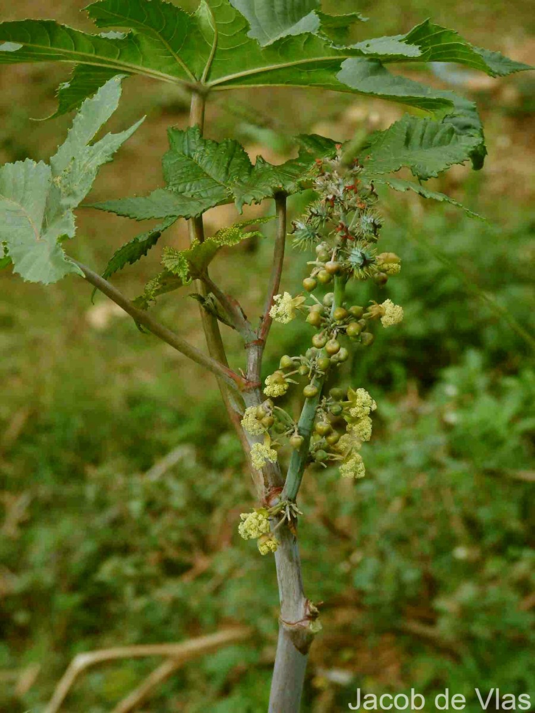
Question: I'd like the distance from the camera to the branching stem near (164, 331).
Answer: Looks like 66.0 cm.

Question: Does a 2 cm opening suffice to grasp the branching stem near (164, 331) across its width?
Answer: yes

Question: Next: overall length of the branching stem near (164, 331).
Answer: close to 12.1 cm

